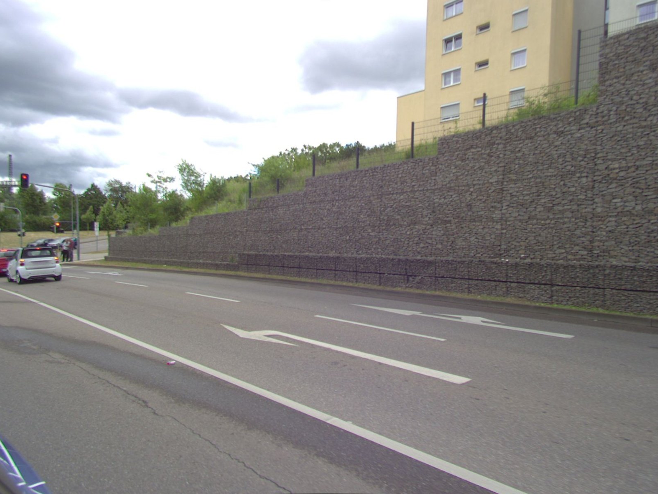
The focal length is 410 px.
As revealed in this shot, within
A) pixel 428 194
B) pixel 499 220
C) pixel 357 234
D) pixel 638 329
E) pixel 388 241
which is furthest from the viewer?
pixel 357 234

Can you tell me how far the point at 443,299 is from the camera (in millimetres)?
10251

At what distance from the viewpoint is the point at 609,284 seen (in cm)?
828

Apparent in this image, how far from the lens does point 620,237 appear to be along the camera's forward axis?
8.42 metres

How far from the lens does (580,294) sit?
28.3 feet

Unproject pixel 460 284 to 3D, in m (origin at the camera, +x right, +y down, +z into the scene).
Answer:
(3.40, 0.94, 10.65)

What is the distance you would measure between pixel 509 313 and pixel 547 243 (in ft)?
6.43

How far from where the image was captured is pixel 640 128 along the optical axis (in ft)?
27.3

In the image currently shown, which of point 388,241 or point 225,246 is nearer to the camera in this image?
point 388,241

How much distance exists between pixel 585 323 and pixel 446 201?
16.3ft

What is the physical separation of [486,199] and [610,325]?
4.18 m

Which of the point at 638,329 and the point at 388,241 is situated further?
the point at 388,241

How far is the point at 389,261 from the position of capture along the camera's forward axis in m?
12.4

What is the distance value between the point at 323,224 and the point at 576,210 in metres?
8.33

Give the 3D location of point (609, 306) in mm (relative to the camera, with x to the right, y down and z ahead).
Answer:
(5627, 1162, 8250)

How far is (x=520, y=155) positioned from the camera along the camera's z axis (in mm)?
10069

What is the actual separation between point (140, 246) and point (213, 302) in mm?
19146

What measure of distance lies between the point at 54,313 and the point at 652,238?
43.8 feet

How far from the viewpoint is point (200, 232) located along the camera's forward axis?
22.2 meters

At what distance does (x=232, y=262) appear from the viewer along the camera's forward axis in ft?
64.2

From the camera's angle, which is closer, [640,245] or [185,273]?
[640,245]

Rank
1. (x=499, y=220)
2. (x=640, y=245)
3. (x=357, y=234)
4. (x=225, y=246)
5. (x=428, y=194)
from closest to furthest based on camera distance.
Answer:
(x=640, y=245)
(x=499, y=220)
(x=428, y=194)
(x=357, y=234)
(x=225, y=246)

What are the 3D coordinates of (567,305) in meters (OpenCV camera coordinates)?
(5.13, 1.21, 8.83)
